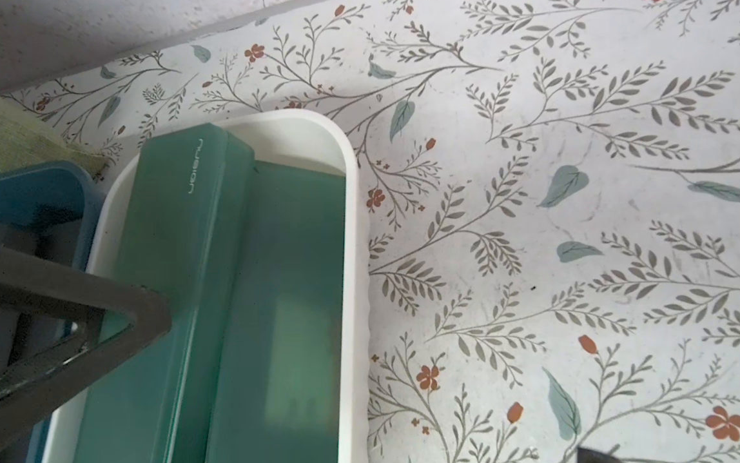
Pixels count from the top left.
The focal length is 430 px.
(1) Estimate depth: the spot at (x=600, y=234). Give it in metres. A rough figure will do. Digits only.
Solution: 0.24
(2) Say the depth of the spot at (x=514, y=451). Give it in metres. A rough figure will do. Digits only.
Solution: 0.21
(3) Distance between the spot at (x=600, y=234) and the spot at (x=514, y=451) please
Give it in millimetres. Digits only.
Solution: 121
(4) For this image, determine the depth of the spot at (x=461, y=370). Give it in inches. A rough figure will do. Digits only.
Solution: 9
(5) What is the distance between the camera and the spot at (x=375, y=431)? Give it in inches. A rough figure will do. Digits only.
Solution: 9
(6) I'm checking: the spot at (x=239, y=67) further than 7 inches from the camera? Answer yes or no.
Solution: yes
